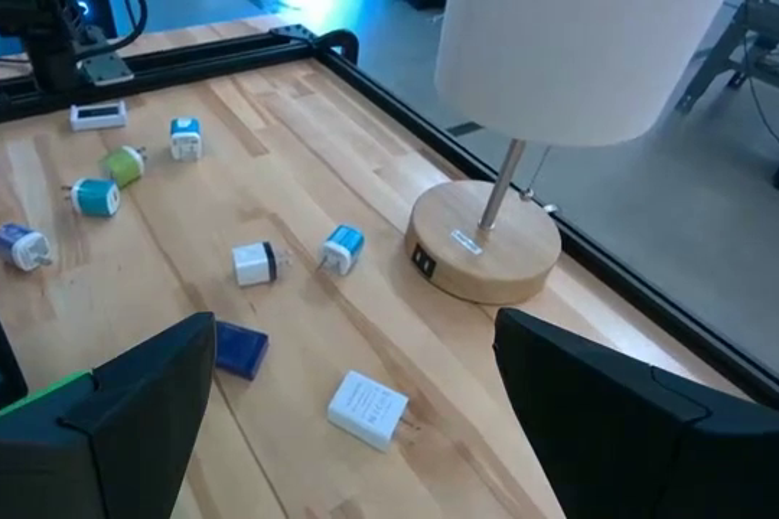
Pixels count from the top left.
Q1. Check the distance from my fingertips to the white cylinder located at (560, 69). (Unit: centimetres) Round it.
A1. 23

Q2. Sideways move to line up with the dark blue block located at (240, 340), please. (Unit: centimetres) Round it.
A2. left by 7

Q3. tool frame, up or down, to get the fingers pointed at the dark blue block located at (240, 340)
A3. down

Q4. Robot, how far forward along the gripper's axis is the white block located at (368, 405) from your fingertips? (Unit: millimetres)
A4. 171

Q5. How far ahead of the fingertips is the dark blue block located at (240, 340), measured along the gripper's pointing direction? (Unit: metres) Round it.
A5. 0.22

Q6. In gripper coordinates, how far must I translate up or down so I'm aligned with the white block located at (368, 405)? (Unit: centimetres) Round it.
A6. down by 15

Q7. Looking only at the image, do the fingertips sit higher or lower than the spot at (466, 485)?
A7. higher

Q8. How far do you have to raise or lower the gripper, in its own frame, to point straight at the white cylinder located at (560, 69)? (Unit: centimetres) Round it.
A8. up by 6

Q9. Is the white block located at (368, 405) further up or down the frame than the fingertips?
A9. down

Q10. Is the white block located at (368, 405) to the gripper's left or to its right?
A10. right

